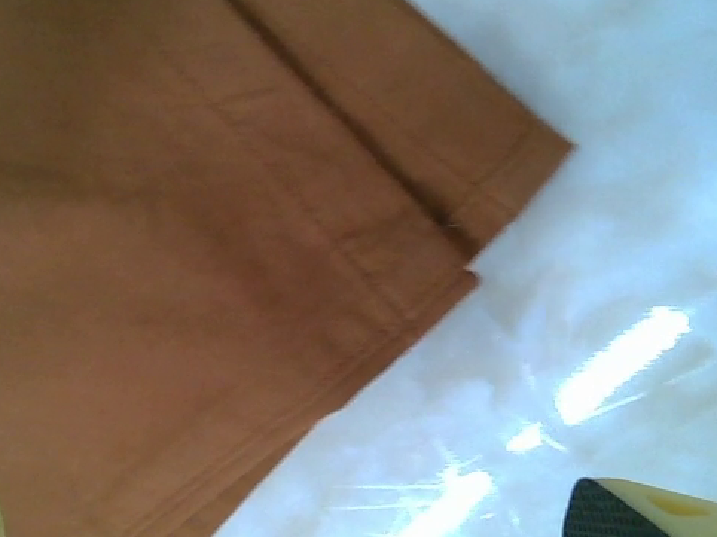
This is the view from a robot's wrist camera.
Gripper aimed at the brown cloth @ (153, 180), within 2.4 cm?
no
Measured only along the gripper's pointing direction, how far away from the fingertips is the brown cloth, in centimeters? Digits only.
7.6
